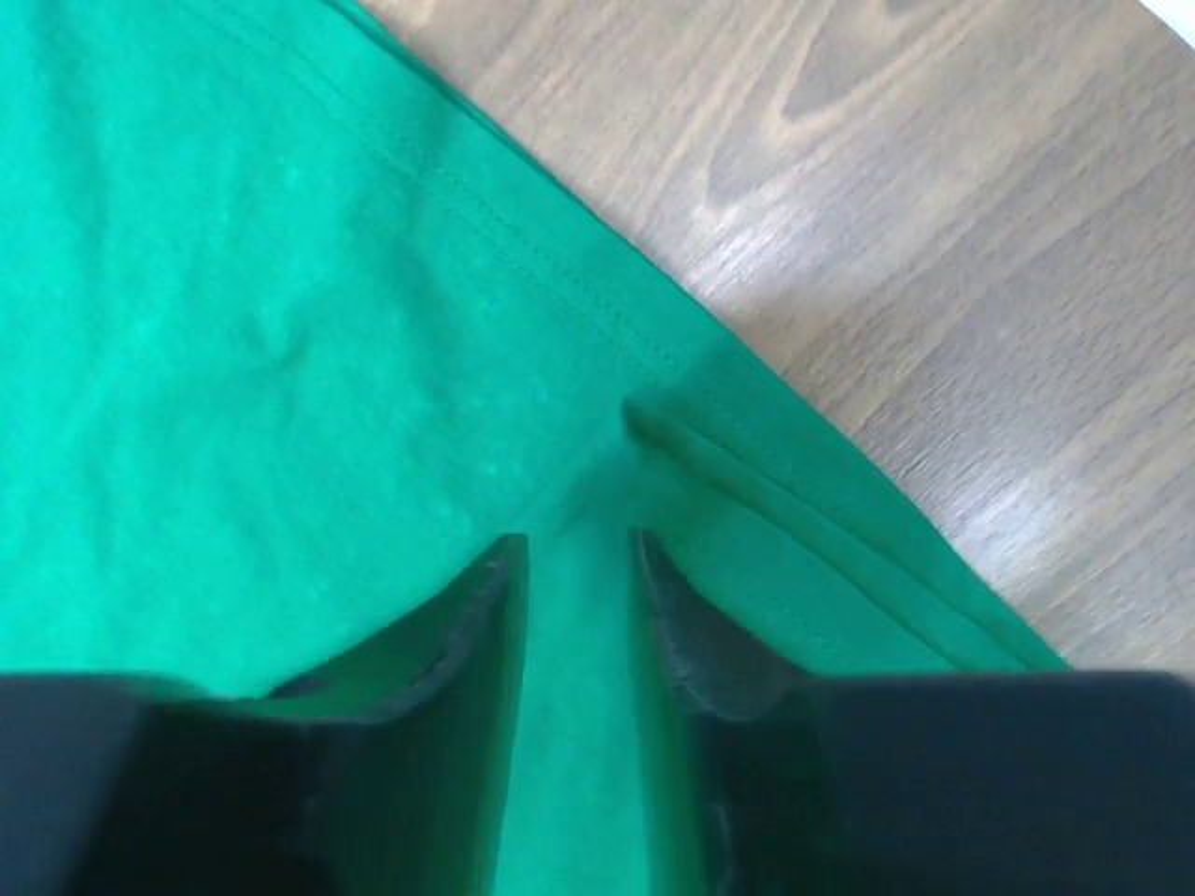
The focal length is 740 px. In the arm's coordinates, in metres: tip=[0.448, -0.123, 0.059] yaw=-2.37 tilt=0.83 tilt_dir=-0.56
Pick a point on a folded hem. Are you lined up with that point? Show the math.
Folded hem: at (820, 516)
Going straight down, the gripper lands at: (610, 524)
Offset right in the image ≈ 0.048 m
Offset up in the image ≈ 0.003 m
Image right, in the arm's axes = (cos(yaw), sin(yaw)) = (cos(-2.37), sin(-2.37)) = (-0.717, -0.697)
Image up, in the arm's axes = (-sin(yaw), cos(yaw)) = (0.697, -0.717)
Move = offset right × image right + offset up × image up = 0.048 × (-0.717, -0.697) + 0.003 × (0.697, -0.717) = (-0.032, -0.036) m
Goal = tip + move = (0.448, -0.123) + (-0.032, -0.036) = (0.416, -0.159) m
Length of the move = √((-0.032)² + (-0.036)²) = 0.048 m
Lined up (within 0.02 m)? 0.048 ≥ 0.02, so no
